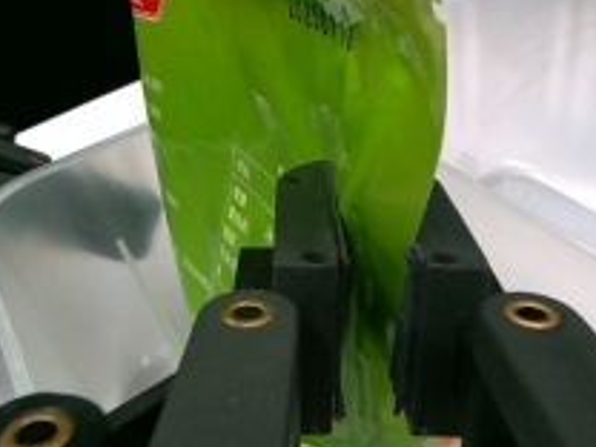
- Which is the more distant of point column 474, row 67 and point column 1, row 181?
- point column 474, row 67
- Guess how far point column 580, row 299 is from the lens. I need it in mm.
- 178 millimetres
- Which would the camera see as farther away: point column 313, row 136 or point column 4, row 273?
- point column 4, row 273
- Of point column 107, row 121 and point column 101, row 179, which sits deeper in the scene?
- point column 107, row 121
